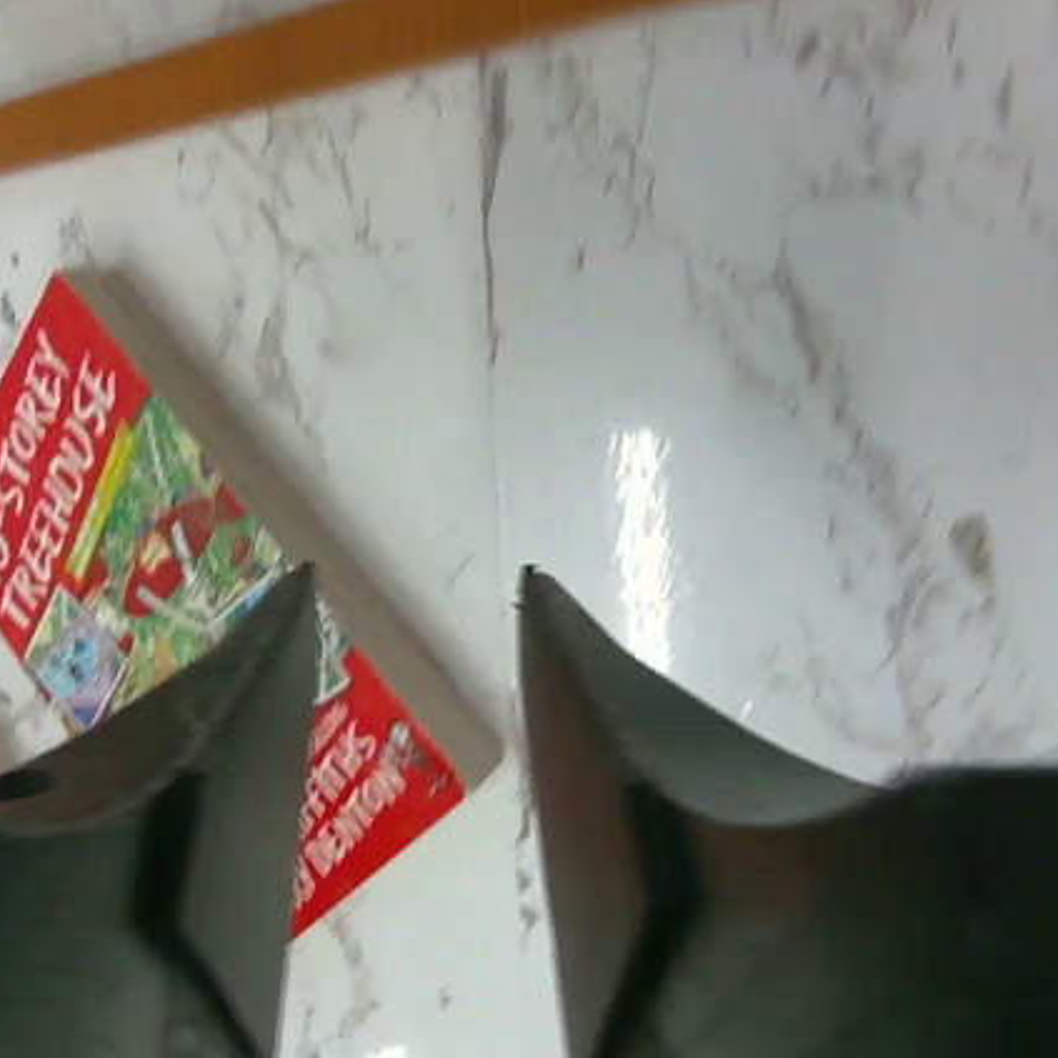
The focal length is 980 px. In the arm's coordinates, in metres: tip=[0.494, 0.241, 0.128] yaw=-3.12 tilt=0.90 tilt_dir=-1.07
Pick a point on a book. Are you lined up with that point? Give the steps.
Book: at (116, 518)
Spot straight below the gripper: (641, 508)
Error right in the image ≈ -0.162 m
Error up in the image ≈ -0.010 m
Image right, in the arm's axes = (cos(yaw), sin(yaw)) = (cos(-3.12), sin(-3.12)) = (-1.000, -0.022)
Image up, in the arm's axes = (-sin(yaw), cos(yaw)) = (0.022, -1.000)
Move = error right × image right + error up × image up = -0.162 × (-1.000, -0.022) + (-0.010) × (0.022, -1.000) = (0.162, 0.014) m
Goal = tip + move = (0.494, 0.241) + (0.162, 0.014) = (0.656, 0.255) m
Distance to move = √(0.162² + 0.014²) = 0.163 m
Lined up (within 0.02 m)? 0.163 ≥ 0.02, so no
